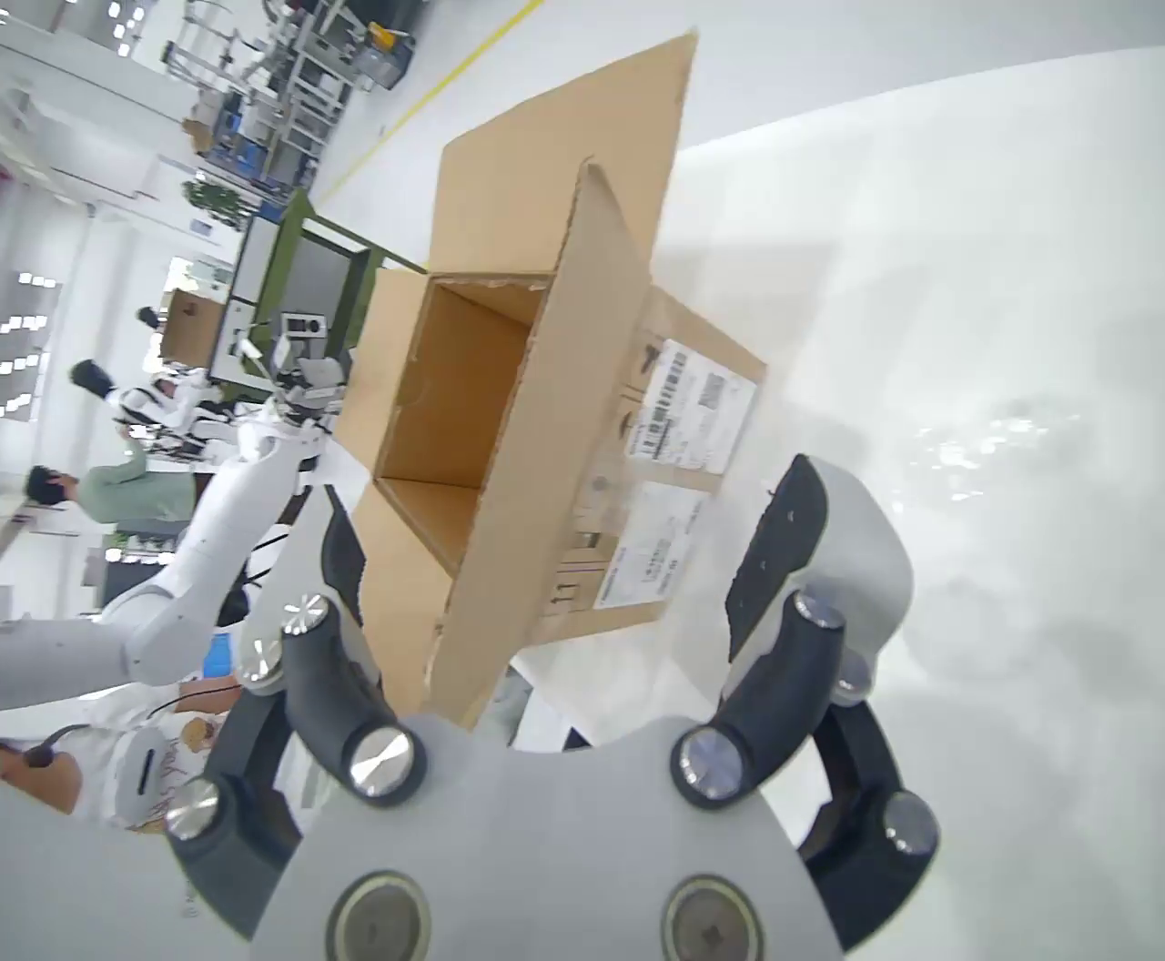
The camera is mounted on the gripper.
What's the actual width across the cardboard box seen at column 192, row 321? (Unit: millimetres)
Side to side, the width of the cardboard box seen at column 192, row 321 is about 199 millimetres.
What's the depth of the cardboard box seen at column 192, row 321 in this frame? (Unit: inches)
The cardboard box seen at column 192, row 321 is at a depth of 67.6 inches.
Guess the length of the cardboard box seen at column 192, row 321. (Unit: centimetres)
Taking its longest dimension, the cardboard box seen at column 192, row 321 measures about 28.4 centimetres.
